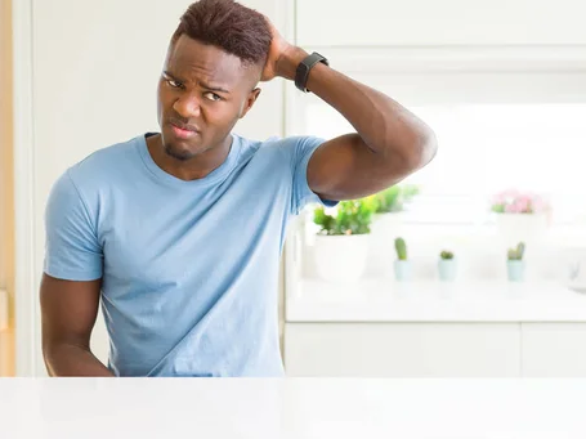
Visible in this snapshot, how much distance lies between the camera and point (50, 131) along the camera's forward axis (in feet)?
8.00

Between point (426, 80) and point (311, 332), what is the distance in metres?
1.09

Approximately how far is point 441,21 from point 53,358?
5.03ft

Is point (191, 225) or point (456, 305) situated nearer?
point (191, 225)

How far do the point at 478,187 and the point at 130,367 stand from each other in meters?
1.94

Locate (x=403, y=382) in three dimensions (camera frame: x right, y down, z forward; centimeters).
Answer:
(14, 20, 106)

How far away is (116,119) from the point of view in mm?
2441

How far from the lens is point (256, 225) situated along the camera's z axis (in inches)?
58.3

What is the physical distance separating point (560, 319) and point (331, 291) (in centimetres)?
66

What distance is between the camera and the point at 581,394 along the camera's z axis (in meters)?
1.01

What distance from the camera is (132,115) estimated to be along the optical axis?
96.1 inches

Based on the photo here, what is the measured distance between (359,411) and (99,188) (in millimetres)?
680

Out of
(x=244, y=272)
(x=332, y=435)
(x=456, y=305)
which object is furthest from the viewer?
(x=456, y=305)

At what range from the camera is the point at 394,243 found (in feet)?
9.60

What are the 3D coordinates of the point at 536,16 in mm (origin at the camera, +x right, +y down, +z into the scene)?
(699, -584, 2443)

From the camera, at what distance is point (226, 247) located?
57.0 inches

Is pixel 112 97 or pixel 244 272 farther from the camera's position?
pixel 112 97

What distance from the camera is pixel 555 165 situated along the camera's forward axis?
309 centimetres

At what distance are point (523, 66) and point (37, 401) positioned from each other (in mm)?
2149

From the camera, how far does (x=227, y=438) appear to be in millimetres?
819

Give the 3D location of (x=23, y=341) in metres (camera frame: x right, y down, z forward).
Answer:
(-0.77, 0.35, 2.45)

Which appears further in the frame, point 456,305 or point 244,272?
point 456,305

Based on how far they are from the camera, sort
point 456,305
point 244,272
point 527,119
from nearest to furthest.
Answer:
point 244,272 < point 456,305 < point 527,119
